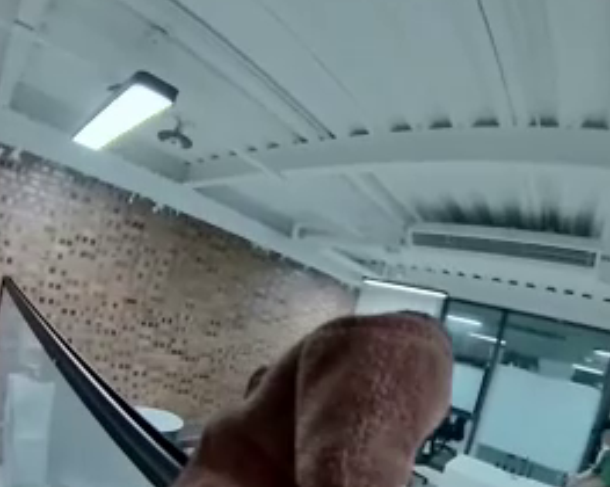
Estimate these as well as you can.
Prompt: Find which of the spot at 448,200 and the spot at 599,388 lies farther from the camera.
Response: The spot at 599,388

Prompt: From where this photo was taken, how far away is the spot at 314,40?
Response: 1.49 m

Prompt: Distance from camera: which is greater, the spot at 279,242 or the spot at 216,19?
Response: The spot at 279,242

Prompt: Depth ordering question: the spot at 485,432 in front of the spot at 532,73 relative to the camera?
Response: No

